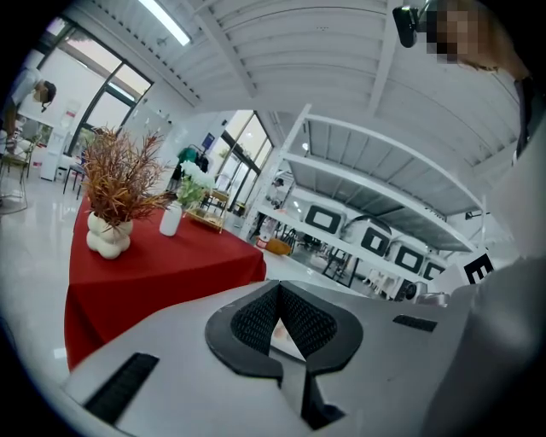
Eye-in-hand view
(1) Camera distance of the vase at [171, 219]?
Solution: About 0.384 m.
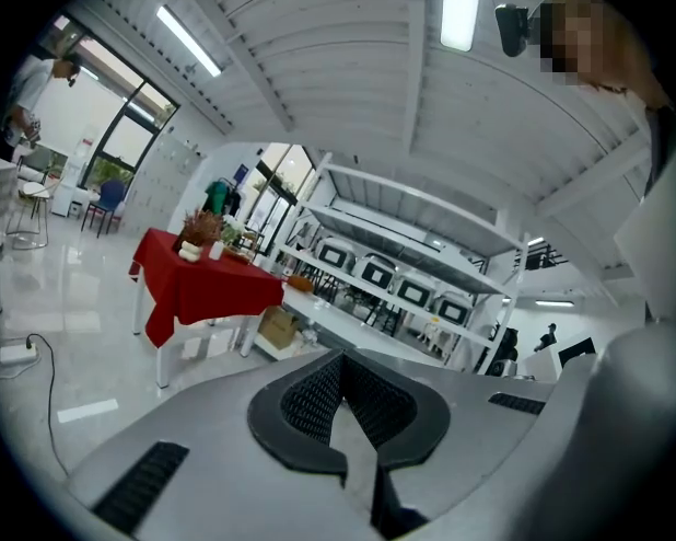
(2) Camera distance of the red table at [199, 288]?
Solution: About 0.629 m.
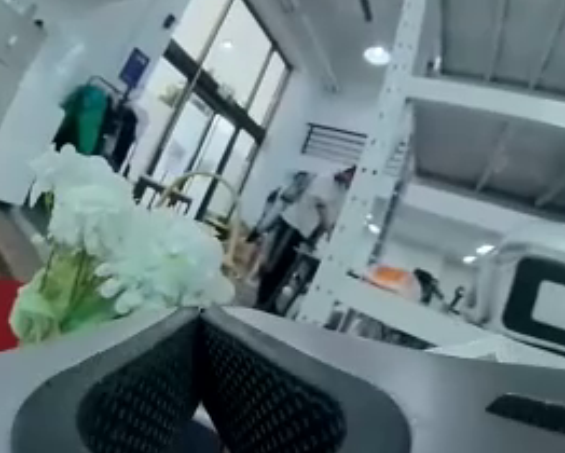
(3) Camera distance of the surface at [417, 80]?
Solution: About 0.631 m.
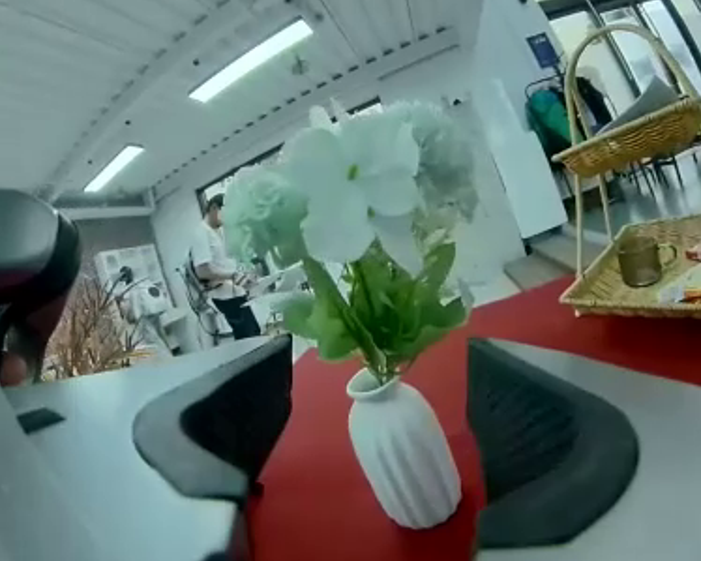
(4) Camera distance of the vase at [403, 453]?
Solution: About 0.169 m.
